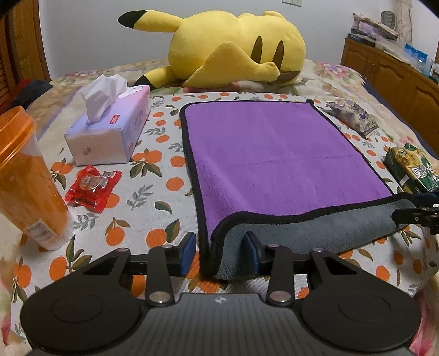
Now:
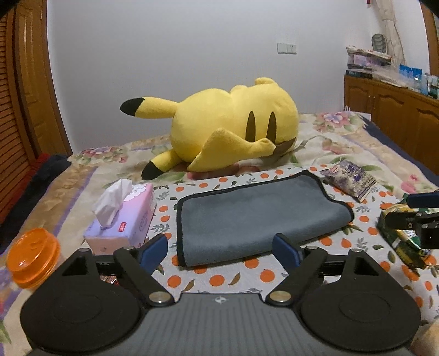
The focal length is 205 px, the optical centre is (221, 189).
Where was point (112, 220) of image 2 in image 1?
[102, 114]
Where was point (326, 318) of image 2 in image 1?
on the gripper
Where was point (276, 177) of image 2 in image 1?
[280, 99]
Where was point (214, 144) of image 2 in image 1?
[220, 56]
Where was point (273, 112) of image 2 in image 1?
[282, 41]
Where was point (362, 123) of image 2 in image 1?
[361, 80]
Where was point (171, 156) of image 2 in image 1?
[166, 73]
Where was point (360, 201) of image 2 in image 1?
[365, 137]
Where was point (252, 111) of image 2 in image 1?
[260, 36]
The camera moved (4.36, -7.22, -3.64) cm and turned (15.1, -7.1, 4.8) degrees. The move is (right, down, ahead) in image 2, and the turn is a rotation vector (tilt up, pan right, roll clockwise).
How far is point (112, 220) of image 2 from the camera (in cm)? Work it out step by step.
Same point in image 1: (102, 114)
Lens distortion: too large to triangulate
Depth by eye: about 27.9 cm
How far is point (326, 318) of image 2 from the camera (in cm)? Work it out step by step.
Same point in image 1: it moves with the camera, so can't triangulate
Depth by eye: about 4.5 cm
